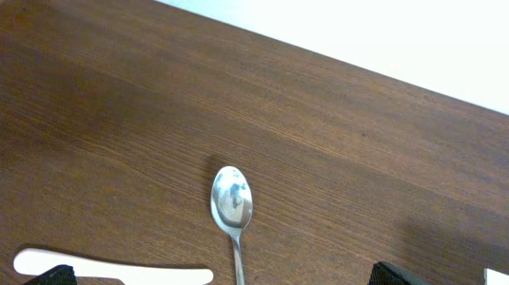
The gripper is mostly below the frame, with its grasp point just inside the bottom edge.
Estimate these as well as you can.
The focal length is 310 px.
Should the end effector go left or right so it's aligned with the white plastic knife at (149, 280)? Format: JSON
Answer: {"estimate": "left"}
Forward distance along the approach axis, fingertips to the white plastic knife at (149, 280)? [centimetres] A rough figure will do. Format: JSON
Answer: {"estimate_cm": 13}
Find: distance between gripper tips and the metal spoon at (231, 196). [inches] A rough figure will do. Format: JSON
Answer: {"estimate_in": 8}
